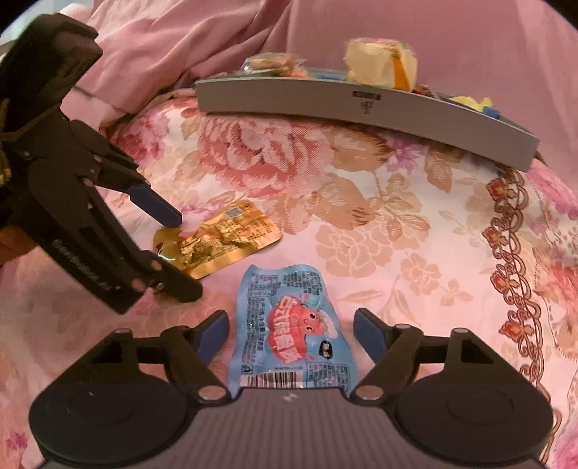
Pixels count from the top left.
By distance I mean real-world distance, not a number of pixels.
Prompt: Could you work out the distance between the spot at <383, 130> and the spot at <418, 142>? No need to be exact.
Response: Roughly 3 centimetres

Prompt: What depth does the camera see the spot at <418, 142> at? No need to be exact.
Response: Roughly 21 centimetres

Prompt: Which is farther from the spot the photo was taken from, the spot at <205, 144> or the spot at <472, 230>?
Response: The spot at <205, 144>

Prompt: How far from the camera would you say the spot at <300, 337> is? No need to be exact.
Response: Roughly 12 centimetres

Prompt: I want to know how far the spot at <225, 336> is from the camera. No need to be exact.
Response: Roughly 12 centimetres

